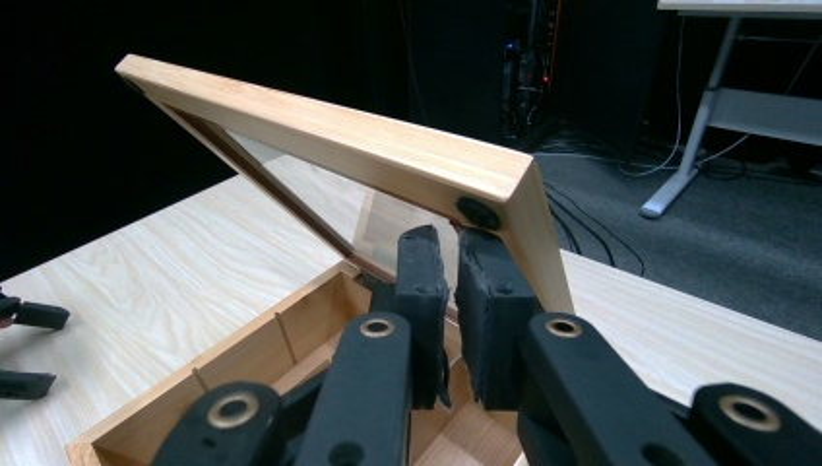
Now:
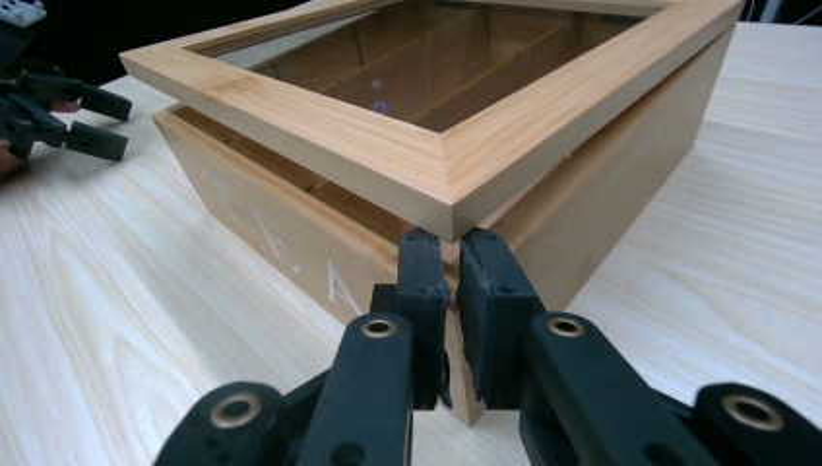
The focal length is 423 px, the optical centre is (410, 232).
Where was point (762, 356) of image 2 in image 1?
out of view
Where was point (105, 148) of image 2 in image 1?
[27, 392]
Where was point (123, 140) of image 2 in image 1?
[49, 380]
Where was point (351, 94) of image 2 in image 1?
hidden
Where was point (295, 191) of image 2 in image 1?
out of view
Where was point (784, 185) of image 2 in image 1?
out of view
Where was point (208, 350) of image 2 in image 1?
out of view
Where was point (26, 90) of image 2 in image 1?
out of view
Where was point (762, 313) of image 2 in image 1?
out of view
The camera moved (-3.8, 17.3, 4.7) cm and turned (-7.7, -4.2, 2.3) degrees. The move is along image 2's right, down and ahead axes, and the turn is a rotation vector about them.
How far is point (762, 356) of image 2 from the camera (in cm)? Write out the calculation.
Match in image 1: out of view, so can't triangulate
Estimated depth ≈ 16.5 cm
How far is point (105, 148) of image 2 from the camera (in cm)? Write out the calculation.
Match in image 1: (27, 392)
Lens distortion: small
Without the rotation = (27, 392) rotated by (7.7, 4.2, -2.3) degrees = (99, 336)
Disparity in y = 336 − 148 = 188 px
Pixels from centre = 336 − 232 = 104 px
Depth = (focal length × move down − pixels from centre × move ahead) / disparity = (423 × 17.3 − 104 × 4.7) / 188 = (7317.9 − 488.8) / 188 = 6829.1 / 188 = 36.3 cm
